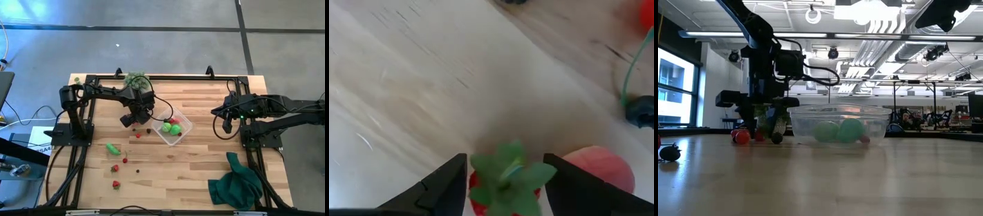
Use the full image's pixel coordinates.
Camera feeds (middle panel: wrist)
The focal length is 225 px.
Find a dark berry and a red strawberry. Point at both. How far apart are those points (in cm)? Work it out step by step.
Dark berry: at (647, 111), depth ≈ 9.7 cm
Red strawberry: at (505, 200), depth ≈ 8.3 cm
Gap in the image plane ≈ 7.2 cm
Depth gap = 9.7 − 8.3 = 1.4 cm
Distance = √(gap in the image plane² + depth gap²) = √(7.2² + 1.4²) = 7.3 cm
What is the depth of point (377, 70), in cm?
9.9
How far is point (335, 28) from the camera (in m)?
0.095
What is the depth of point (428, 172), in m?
0.111
